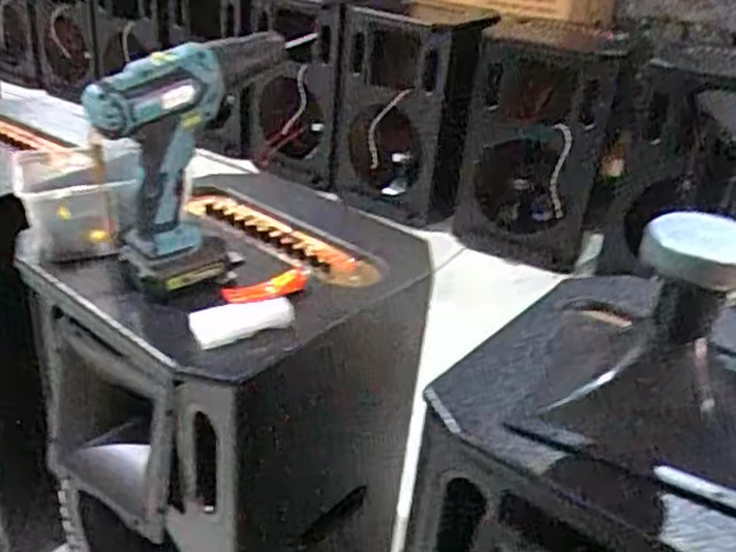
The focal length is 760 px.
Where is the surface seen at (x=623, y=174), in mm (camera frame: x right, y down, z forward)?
(650, -259, 1975)

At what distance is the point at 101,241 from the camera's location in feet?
2.422

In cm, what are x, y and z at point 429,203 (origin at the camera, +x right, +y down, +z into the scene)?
(17.4, -20.8, 217.3)

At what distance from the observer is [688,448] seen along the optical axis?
547 mm

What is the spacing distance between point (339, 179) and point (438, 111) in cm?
38.1

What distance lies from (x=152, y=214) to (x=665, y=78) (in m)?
1.432

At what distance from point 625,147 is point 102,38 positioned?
5.670 ft

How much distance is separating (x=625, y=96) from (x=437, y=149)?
48.2cm

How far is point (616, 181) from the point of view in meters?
1.979

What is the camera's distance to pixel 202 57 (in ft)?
2.121

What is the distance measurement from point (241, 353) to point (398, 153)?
5.110 ft

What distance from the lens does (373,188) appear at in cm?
222.2

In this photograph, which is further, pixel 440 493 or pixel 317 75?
pixel 317 75

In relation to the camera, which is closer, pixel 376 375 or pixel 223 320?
pixel 223 320

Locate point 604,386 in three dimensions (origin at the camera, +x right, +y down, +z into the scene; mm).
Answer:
(179, 84, 589)

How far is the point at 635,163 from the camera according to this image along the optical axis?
1.951 metres

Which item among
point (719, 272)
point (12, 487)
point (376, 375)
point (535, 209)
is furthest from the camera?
point (535, 209)

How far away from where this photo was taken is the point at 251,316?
26.02 inches

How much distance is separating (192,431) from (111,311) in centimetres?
13.6

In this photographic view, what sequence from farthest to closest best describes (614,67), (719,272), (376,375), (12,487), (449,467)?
1. (614,67)
2. (12,487)
3. (376,375)
4. (449,467)
5. (719,272)

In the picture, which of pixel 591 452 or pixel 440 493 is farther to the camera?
pixel 440 493

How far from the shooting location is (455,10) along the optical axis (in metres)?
2.003

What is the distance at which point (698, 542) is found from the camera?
50.3 cm
